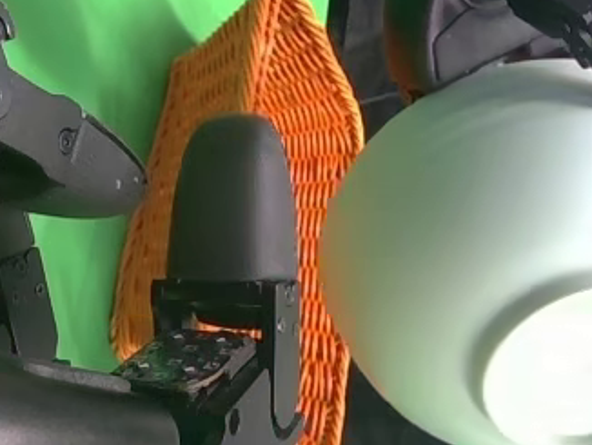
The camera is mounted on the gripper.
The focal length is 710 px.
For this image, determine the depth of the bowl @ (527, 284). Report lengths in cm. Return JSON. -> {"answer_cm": 28.4}
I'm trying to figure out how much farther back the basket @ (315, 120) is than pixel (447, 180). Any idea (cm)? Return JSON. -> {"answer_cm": 25.7}
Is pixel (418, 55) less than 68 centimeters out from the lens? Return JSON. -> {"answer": true}
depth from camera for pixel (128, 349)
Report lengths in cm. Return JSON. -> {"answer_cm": 36.4}
